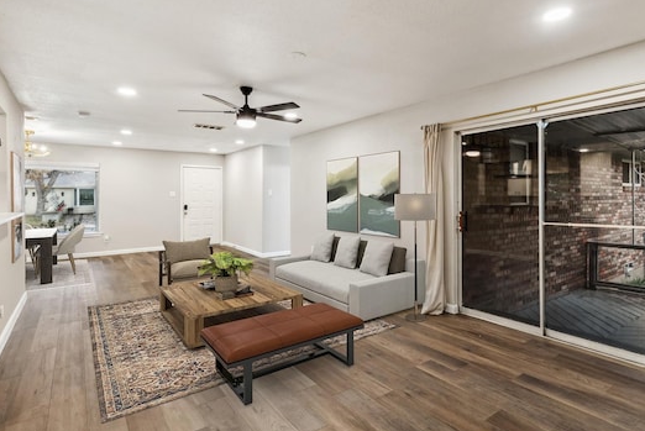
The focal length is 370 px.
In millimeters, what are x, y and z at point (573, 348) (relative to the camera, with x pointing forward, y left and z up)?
(3258, -2302, -1217)

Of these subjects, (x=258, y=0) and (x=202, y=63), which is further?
(x=202, y=63)

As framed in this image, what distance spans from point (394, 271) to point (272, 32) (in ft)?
10.1

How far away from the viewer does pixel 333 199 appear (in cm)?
610

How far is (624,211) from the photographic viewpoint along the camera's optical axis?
2.97 m

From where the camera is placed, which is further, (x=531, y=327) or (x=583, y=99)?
(x=531, y=327)

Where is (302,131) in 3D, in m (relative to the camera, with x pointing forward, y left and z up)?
(6.64, 0.35, 1.53)

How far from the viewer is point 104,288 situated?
5.90 meters

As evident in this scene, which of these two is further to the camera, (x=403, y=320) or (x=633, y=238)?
(x=403, y=320)

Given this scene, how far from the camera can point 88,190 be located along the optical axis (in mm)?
8815

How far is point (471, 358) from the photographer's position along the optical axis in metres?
3.17

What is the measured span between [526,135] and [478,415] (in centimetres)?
272

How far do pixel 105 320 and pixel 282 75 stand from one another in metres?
3.35

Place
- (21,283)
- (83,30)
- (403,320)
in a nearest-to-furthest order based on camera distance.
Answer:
1. (83,30)
2. (403,320)
3. (21,283)

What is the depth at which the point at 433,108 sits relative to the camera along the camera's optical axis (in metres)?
4.43

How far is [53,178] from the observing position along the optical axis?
27.8 ft

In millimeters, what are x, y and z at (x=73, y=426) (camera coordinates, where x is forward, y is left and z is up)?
(2453, 1511, -1287)

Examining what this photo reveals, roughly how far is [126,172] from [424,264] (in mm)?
7566

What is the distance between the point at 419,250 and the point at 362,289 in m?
1.08

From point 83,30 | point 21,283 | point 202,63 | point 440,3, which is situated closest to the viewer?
point 440,3

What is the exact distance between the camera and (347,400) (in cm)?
261

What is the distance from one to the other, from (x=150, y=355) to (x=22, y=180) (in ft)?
11.6

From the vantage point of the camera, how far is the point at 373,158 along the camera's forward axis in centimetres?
531
